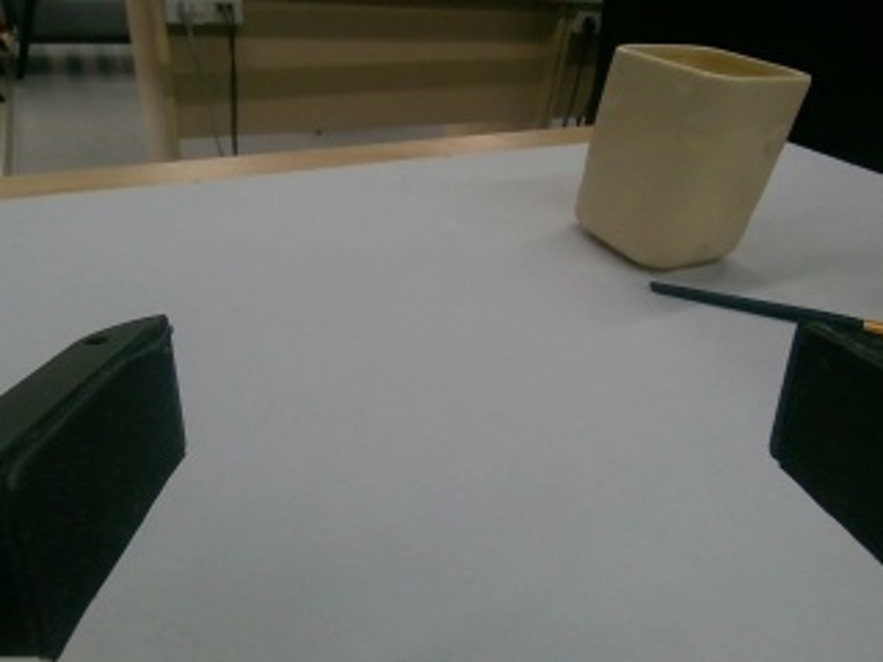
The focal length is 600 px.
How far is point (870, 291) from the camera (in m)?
0.362
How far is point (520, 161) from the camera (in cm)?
50.5
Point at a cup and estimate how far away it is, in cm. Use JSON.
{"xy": [699, 103], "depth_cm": 30.0}
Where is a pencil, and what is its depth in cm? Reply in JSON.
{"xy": [768, 310], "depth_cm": 32.6}
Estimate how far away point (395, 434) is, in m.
0.231
